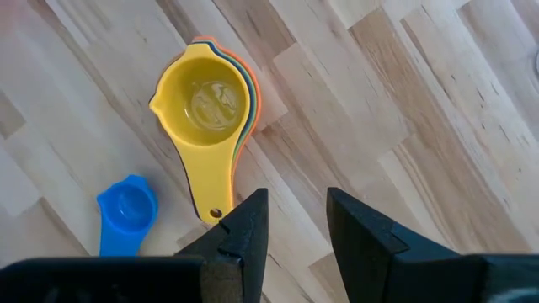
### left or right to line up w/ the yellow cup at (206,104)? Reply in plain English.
From the hand's current position, the yellow cup at (206,104) is to the left.

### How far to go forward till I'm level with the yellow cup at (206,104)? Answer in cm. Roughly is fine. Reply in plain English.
Depth-wise, along the approach, the yellow cup at (206,104) lies in front of the fingers by 15 cm.

